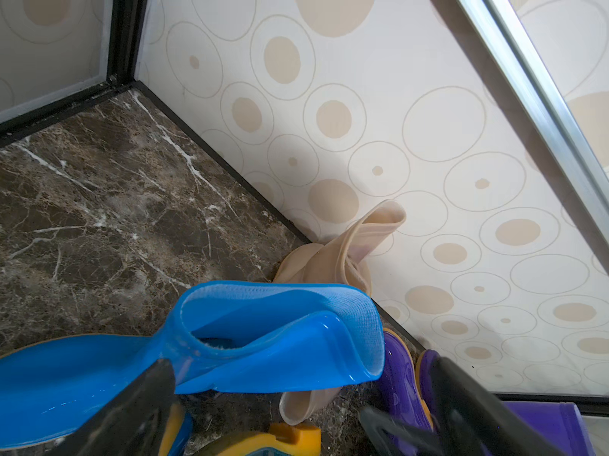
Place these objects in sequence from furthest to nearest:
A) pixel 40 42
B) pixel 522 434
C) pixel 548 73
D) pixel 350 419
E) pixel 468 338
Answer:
pixel 468 338 → pixel 350 419 → pixel 40 42 → pixel 548 73 → pixel 522 434

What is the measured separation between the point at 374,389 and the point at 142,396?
563 millimetres

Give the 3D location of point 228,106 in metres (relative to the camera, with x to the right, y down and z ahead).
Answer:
(-0.136, -0.205, 0.456)

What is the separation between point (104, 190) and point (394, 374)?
56.0 centimetres

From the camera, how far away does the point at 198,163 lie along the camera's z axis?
0.466 metres

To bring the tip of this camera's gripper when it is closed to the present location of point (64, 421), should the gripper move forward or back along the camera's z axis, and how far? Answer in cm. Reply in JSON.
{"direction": "forward", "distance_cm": 12.7}

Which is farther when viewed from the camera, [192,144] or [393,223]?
[192,144]

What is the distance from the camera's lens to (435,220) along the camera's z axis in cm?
47.4

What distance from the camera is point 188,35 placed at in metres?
0.398

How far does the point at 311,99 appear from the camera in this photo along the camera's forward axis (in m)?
0.404

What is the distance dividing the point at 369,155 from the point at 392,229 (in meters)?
0.178

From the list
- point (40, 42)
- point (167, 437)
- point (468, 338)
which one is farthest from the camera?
point (468, 338)

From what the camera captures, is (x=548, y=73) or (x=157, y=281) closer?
(x=548, y=73)

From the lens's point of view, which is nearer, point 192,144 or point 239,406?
point 239,406

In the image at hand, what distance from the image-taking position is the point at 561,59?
28.2cm

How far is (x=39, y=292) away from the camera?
0.907 ft

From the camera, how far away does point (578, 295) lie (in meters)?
0.473

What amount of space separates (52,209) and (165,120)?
0.227 metres

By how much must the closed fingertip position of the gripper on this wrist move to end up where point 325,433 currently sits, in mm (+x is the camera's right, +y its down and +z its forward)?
(36, 272, 333)

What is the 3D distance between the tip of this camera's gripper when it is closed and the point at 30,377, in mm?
274

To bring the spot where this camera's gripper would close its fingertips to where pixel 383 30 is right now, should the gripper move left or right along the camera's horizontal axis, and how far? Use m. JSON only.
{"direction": "right", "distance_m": 0.100}

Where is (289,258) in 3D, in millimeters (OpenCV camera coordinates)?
(-30, 57, 500)

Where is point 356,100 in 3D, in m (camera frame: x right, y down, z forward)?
(0.077, -0.180, 0.385)

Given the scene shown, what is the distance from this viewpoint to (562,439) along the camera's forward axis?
407mm

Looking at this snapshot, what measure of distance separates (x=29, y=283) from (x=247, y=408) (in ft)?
0.997

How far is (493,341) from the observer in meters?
0.636
